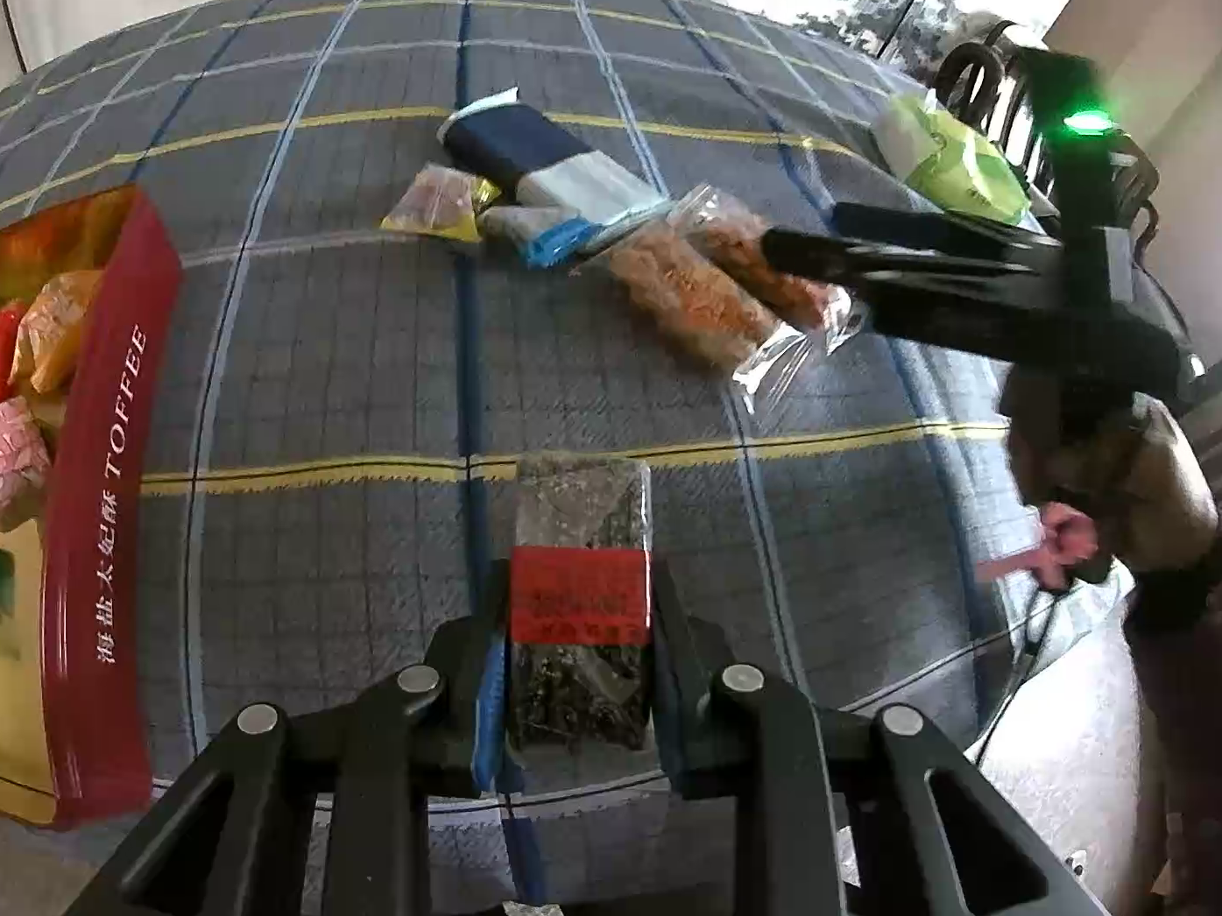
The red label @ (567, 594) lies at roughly 94 mm from the camera.
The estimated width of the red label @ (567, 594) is 18 mm.
